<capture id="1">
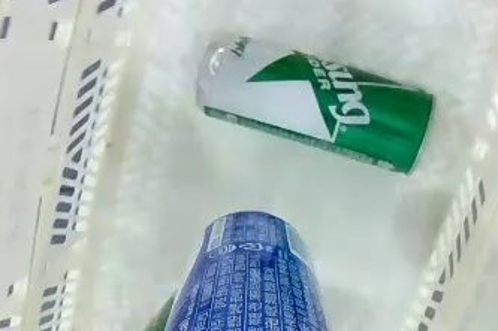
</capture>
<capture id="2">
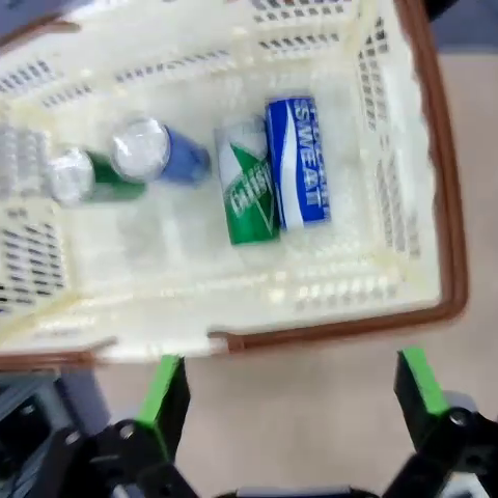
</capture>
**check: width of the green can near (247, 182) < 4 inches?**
yes

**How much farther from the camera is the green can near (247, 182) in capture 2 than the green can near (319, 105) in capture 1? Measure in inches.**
2.2

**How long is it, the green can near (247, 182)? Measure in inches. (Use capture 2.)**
4.7

